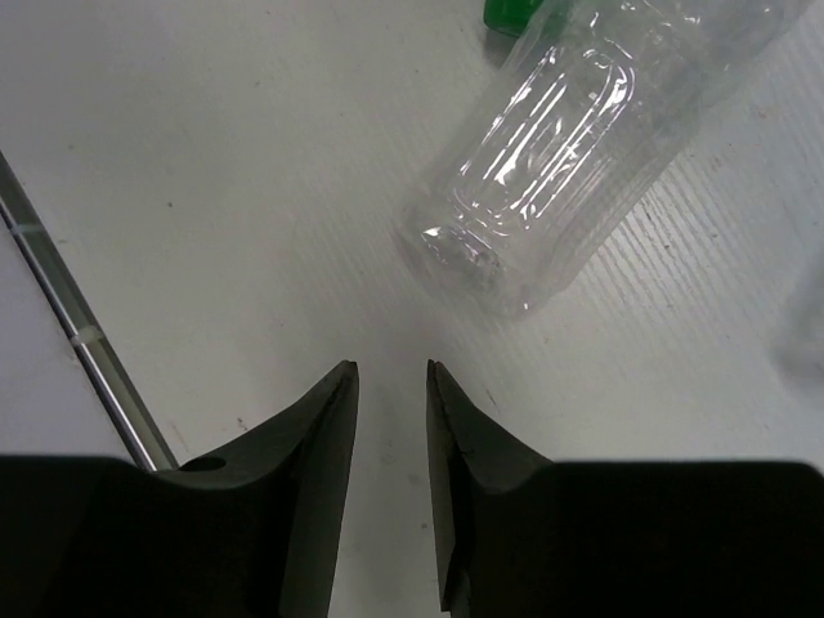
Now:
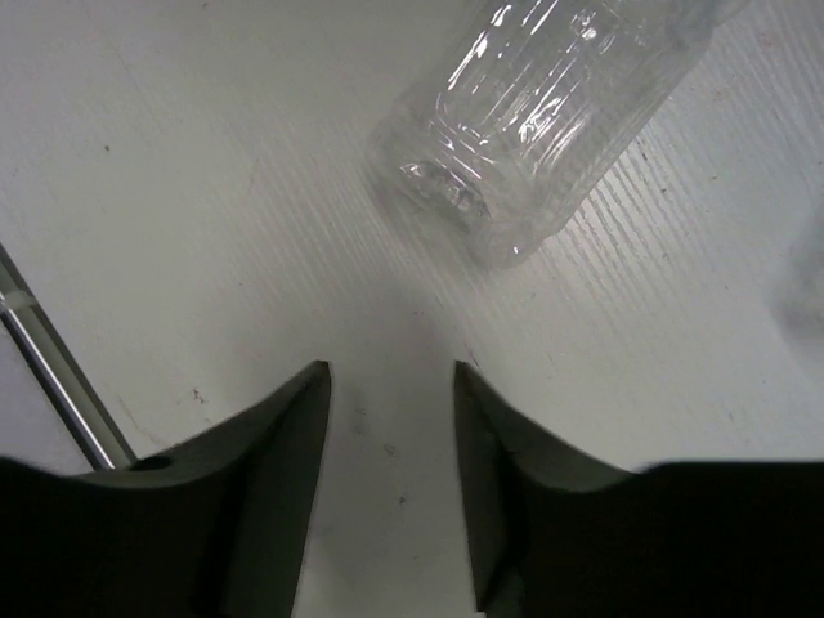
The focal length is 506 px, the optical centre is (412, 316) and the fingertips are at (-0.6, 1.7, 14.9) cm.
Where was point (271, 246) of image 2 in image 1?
[308, 290]
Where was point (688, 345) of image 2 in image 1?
[691, 389]
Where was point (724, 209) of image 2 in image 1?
[725, 264]
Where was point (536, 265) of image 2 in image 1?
[549, 314]
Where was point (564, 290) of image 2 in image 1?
[575, 336]
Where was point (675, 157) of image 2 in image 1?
[677, 217]
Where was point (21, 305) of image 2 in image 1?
[91, 339]
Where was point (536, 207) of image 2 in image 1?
[541, 272]
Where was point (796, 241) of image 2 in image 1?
[794, 295]
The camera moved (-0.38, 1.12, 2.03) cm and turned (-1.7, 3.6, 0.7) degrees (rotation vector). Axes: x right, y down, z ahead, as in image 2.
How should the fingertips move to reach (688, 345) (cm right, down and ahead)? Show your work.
In image 1: (691, 389)
Lens distortion: small
Without the rotation = (691, 389) rotated by (1.7, -3.6, -0.7) degrees = (651, 369)
Disparity in x = 651 - 688 = -37 px
Pixels from centre = 651 - 412 = 239 px
Depth = (focal length * move right - pixels from centre * move ahead) / disparity = (506 * (-0.38) - 239 * 2.03) / (-37) = (-192.28 - 485.17) / (-37) = -677.45 / (-37) = 18.3 cm
Right of the camera = (x - centre x) * depth / focal length = (688 - 412) * 18.3 / 506 = 10.0 cm
Down from the camera = (y - centre y) * depth / focal length = (345 - 316) * 18.3 / 506 = 1.0 cm
Offset = (right, down, depth) - fingertips = (10.0, 1.0, 18.3) - (-0.6, 1.7, 14.9) = (10.6, -0.7, 3.4) cm
Between the fingers? no
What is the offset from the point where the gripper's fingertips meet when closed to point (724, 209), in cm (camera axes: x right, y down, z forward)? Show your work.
In image 1: (725, 264)
Lens distortion: small
Without the rotation = (725, 264) rotated by (1.7, -3.6, -0.7) degrees = (683, 247)
Disparity in x = 683 - 724 = -41 px
Pixels from centre = 683 - 412 = 271 px
Depth = (focal length * move right - pixels from centre * move ahead) / disparity = (506 * (-0.38) - 271 * 2.03) / (-41) = (-192.28 - 550.13) / (-41) = -742.41 / (-41) = 18.1 cm
Right of the camera: about 11.3 cm
Down from the camera: about -3.9 cm
Offset = (right, down, depth) - fingertips = (11.3, -3.9, 18.1) - (-0.6, 1.7, 14.9) = (11.9, -5.6, 3.2) cm
Between the fingers? no
